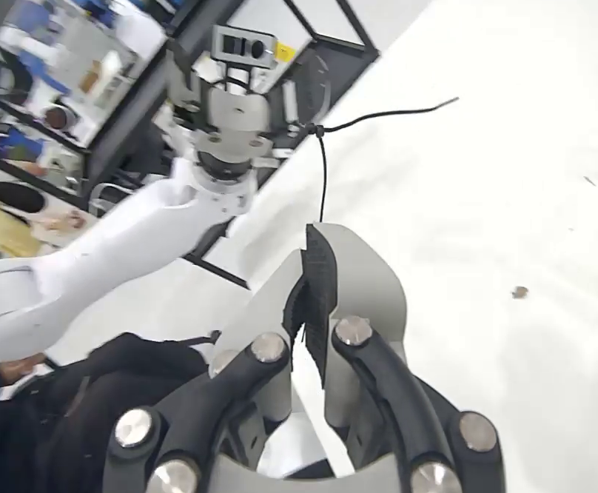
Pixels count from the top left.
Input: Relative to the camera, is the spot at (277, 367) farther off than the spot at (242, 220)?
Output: no
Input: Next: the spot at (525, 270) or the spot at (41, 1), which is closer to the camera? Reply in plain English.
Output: the spot at (525, 270)
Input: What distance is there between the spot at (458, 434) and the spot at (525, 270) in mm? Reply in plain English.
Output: Around 295 millimetres, point to point.
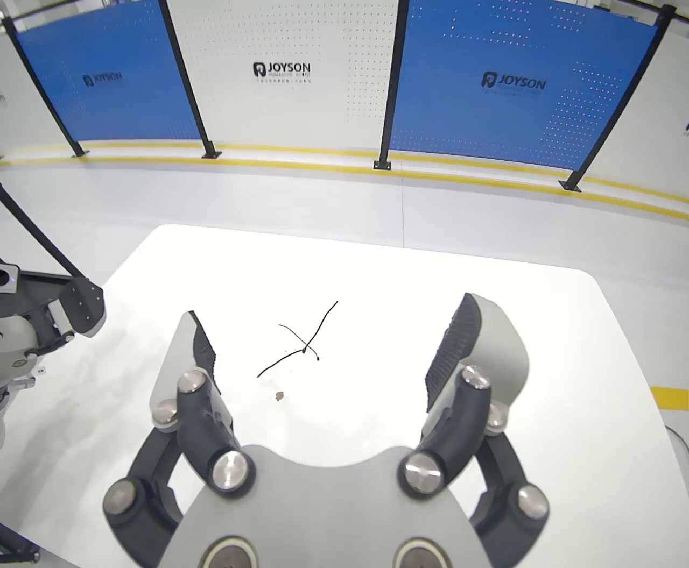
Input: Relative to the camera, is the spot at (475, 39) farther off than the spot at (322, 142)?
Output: no
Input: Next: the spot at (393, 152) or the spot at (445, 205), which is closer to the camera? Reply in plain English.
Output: the spot at (445, 205)
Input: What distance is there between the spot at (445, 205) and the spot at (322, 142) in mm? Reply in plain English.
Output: Around 1178 millimetres, point to point.
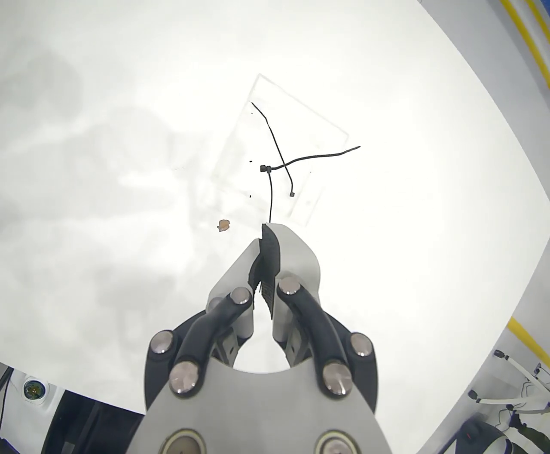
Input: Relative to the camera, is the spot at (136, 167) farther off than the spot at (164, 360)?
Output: yes
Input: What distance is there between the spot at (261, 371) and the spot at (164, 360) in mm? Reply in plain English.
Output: Around 222 millimetres, point to point.
